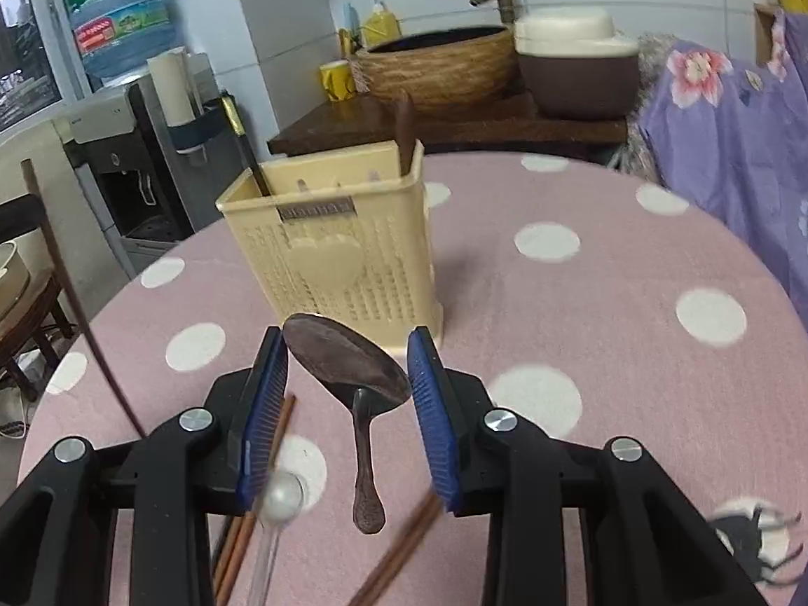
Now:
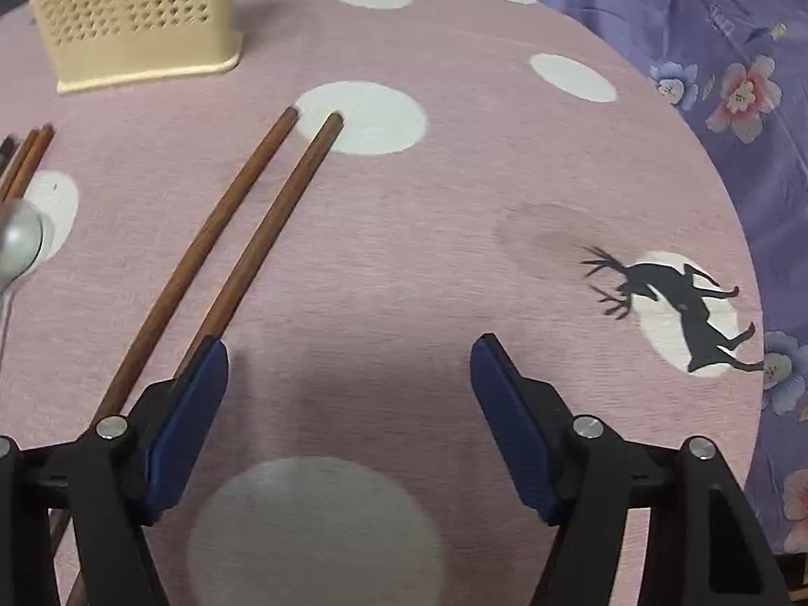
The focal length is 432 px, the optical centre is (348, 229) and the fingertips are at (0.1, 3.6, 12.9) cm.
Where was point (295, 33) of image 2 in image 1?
[484, 306]
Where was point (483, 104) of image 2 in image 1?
[628, 376]
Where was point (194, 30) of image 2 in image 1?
[405, 326]
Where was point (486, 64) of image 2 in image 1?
[637, 324]
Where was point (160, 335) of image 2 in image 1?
[392, 577]
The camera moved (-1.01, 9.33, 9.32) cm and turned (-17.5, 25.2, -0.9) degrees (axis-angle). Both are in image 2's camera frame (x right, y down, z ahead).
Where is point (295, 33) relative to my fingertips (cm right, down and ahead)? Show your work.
In image 1: (484, 306)
Lens distortion: too large to triangulate
Depth ≈ 29.2 cm
Right of the camera ≈ -3.9 cm
Down from the camera ≈ -14.4 cm
Offset = (right, down, depth) − fingertips = (-3.9, -14.4, 29.2) − (0.1, 3.6, 12.9) = (-4.0, -18.0, 16.3) cm
Would the fingertips close on that exact spot? no
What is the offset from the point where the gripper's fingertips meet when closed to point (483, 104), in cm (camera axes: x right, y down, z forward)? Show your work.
In image 1: (628, 376)
Lens distortion: too large to triangulate
Depth ≈ 24.0 cm
Right of the camera ≈ 8.1 cm
Down from the camera ≈ -7.4 cm
Offset = (right, down, depth) − fingertips = (8.1, -7.4, 24.0) − (0.1, 3.6, 12.9) = (8.0, -11.0, 11.1) cm
Would the fingertips close on that exact spot? no
